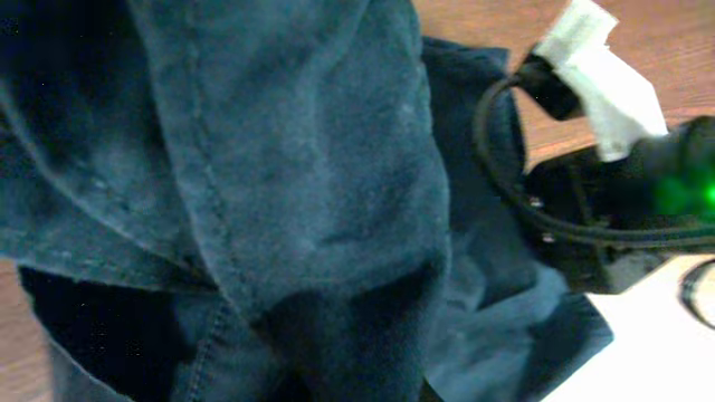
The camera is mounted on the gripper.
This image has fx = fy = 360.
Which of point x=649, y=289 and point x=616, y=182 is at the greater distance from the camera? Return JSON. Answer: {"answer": "point x=649, y=289"}
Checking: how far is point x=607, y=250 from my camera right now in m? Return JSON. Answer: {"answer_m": 0.158}
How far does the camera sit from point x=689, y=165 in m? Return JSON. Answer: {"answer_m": 0.141}
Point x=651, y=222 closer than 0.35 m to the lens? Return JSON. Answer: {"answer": true}
